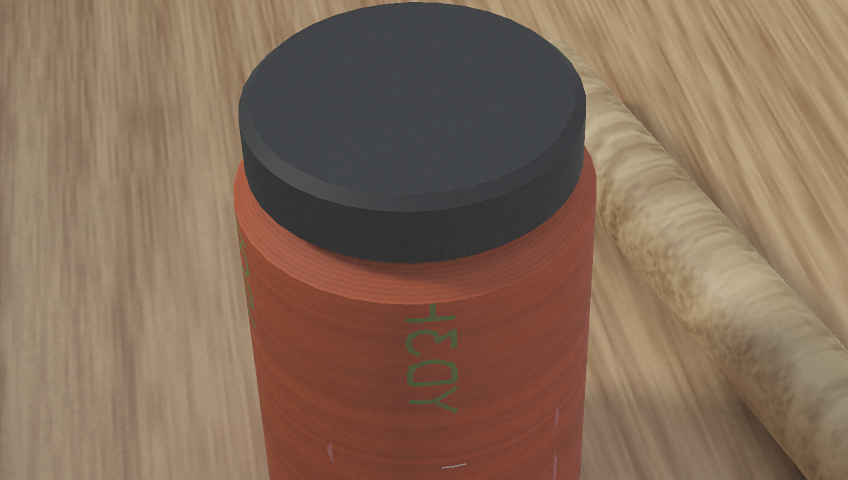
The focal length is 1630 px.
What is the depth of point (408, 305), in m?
0.273
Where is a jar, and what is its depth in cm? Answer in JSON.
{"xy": [417, 248], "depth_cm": 26.8}
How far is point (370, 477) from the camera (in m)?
0.303
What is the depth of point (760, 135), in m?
0.453
